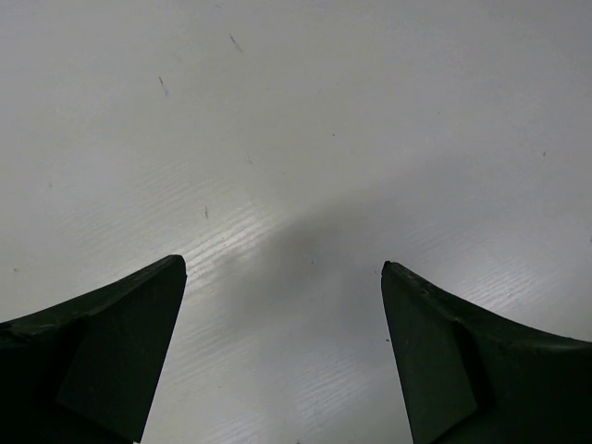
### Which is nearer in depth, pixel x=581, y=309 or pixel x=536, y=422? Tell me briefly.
Pixel x=536, y=422, it seems.

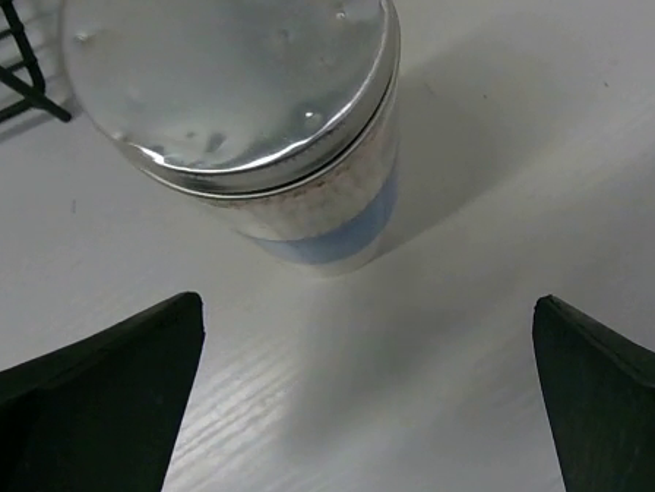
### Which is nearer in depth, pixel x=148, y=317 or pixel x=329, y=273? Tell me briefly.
Pixel x=148, y=317, it seems.

